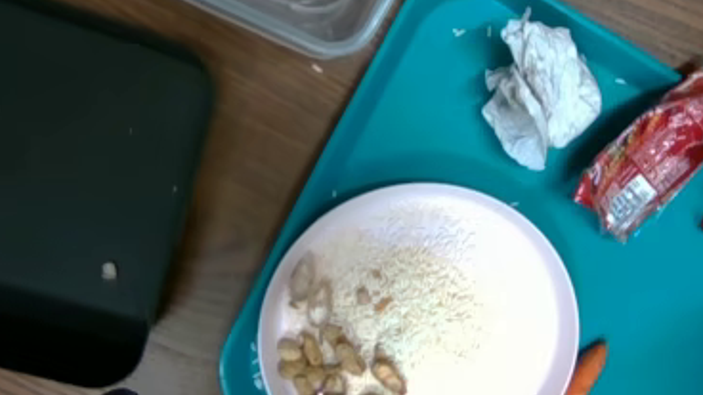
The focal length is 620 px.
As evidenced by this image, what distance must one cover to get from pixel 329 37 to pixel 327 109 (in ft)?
0.13

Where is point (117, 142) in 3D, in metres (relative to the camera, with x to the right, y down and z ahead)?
(-0.125, -0.030, 0.361)

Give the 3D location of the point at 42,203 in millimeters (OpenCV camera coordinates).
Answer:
(-166, 3, 367)

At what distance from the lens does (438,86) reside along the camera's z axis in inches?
13.87

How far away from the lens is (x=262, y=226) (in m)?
0.37

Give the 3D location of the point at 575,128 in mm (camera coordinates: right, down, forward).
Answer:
(123, -38, 327)

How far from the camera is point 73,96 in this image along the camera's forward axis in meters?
0.36

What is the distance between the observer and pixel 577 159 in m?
0.36

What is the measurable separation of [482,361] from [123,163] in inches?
9.25

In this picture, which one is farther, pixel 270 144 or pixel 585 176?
pixel 270 144

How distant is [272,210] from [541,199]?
0.16 m

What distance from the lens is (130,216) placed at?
1.206 feet

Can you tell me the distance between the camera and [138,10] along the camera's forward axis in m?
0.35

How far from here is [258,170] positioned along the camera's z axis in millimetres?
364

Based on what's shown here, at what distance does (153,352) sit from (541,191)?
24.7 centimetres

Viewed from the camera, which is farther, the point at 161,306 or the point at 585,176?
the point at 161,306

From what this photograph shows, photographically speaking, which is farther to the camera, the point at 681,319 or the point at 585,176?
the point at 681,319

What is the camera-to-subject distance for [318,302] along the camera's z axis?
36.6 cm

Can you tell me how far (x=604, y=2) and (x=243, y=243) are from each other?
252 mm

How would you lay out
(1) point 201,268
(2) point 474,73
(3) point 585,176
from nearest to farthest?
(3) point 585,176 → (2) point 474,73 → (1) point 201,268

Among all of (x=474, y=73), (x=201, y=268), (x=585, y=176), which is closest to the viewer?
(x=585, y=176)

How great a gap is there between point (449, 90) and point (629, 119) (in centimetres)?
10.9

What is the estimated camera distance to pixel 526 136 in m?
0.33
